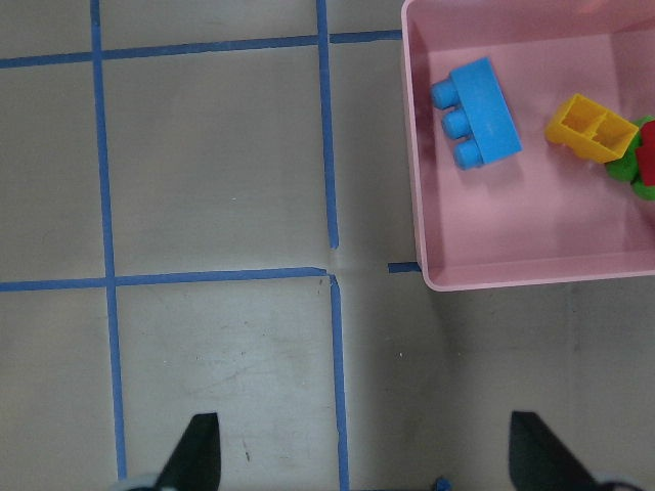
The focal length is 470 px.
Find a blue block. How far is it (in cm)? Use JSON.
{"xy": [477, 110], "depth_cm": 44.9}
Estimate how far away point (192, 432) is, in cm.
13.2
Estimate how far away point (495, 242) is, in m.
0.486
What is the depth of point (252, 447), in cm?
50.8
